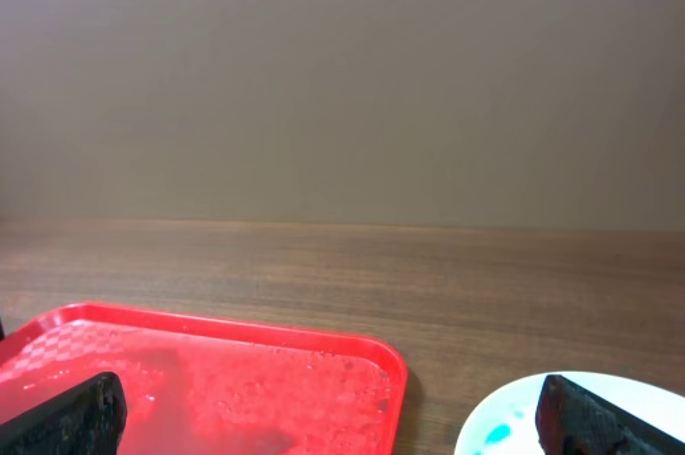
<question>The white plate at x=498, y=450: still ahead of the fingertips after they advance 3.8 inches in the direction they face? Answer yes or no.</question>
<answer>yes</answer>
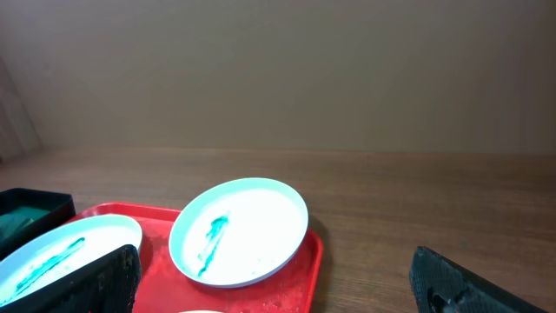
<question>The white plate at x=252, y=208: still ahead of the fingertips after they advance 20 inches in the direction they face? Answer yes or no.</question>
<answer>no</answer>
